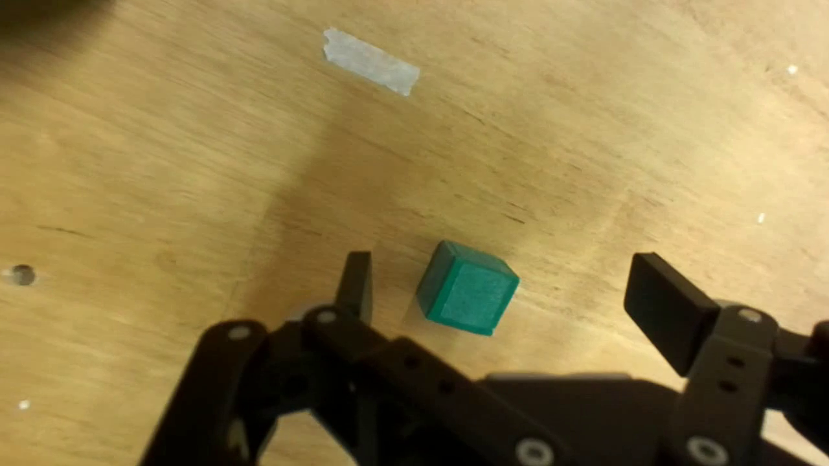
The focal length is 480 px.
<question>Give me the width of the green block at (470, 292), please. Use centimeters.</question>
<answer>4 cm.</answer>
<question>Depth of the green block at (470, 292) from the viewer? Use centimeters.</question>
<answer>22 cm.</answer>
